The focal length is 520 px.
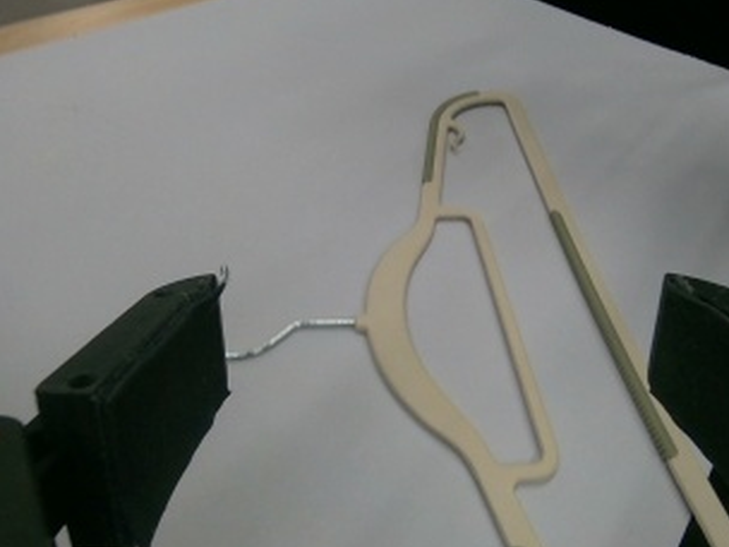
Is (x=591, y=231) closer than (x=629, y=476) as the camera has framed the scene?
No

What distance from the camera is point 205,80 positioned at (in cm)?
38.1

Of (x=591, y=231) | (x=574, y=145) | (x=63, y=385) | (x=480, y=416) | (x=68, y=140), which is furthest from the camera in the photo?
(x=574, y=145)

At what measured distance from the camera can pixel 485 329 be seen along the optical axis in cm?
24.5

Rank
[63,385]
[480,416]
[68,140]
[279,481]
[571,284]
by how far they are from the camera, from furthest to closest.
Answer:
[68,140] > [571,284] > [480,416] > [279,481] > [63,385]

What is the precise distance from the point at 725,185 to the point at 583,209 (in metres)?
0.112

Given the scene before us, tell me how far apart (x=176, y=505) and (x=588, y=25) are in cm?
53.5

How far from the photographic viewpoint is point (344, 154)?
1.084ft

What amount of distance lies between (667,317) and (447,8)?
0.493m

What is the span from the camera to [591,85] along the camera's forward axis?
1.363ft

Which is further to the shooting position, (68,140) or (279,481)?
(68,140)

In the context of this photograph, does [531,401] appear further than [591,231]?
No

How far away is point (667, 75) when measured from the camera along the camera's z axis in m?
0.438

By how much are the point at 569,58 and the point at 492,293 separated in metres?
0.296

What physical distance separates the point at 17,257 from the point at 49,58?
0.206m

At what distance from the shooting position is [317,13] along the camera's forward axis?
18.61 inches

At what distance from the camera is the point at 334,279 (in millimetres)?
261

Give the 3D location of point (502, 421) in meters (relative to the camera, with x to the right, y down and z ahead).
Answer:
(0.057, 0.061, 0.214)

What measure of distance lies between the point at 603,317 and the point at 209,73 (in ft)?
1.046

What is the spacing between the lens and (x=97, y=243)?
10.55 inches

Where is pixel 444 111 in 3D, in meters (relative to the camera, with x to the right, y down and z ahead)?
(0.057, -0.115, 0.366)

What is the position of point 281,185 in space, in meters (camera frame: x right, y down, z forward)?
(-0.048, -0.051, 0.307)

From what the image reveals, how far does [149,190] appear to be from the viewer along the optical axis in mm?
297
